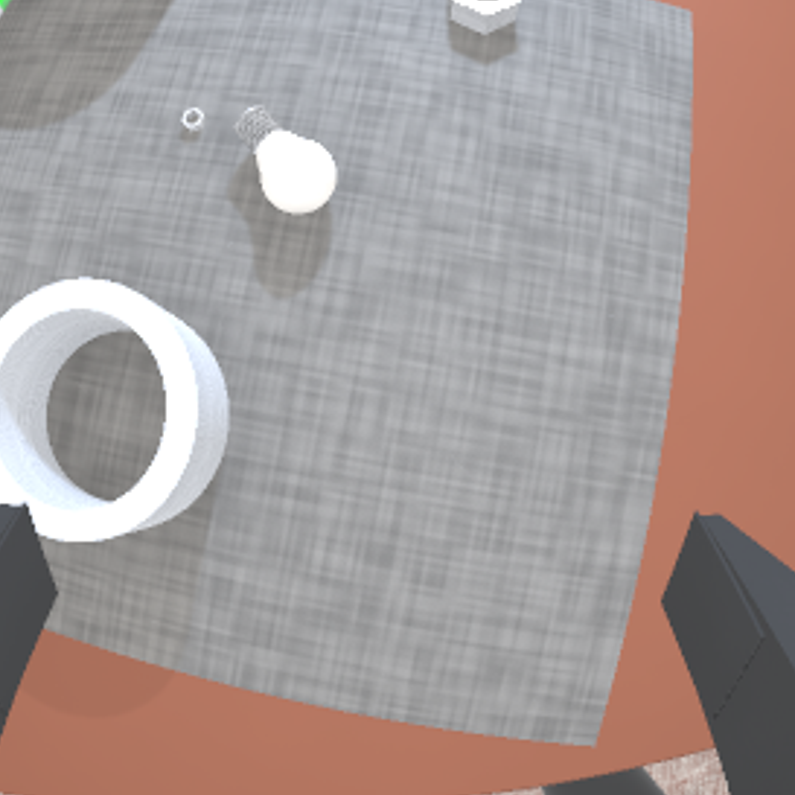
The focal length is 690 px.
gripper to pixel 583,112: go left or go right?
Pretty sure it's right.
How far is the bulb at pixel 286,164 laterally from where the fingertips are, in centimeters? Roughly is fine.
Around 3 centimeters to the left.
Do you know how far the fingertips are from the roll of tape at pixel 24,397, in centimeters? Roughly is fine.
Approximately 24 centimeters.
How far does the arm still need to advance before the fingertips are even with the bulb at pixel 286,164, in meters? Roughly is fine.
0.21 meters more.
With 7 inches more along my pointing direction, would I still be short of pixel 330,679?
no
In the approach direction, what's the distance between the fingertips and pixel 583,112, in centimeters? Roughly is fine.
26 centimeters along the approach axis.
